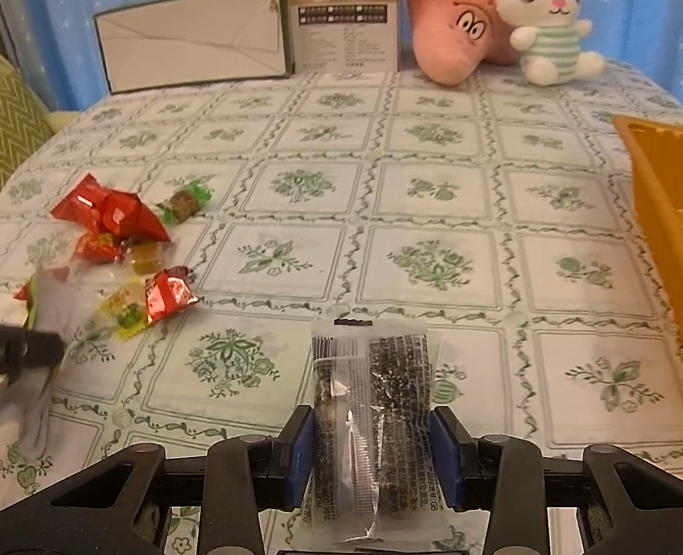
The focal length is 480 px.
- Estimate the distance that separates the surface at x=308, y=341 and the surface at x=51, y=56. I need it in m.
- It comes to 1.419 m.
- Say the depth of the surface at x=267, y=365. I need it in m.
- The surface at x=267, y=365 sits about 0.254 m away.
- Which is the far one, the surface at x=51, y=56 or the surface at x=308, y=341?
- Farther: the surface at x=51, y=56
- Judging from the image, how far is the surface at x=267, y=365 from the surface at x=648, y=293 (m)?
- Around 0.237 m.
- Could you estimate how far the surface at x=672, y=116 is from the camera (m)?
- 0.474 m from the camera.
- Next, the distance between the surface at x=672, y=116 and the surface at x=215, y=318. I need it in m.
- About 0.556 m, straight-line.
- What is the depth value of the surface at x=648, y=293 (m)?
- Its depth is about 0.269 m.
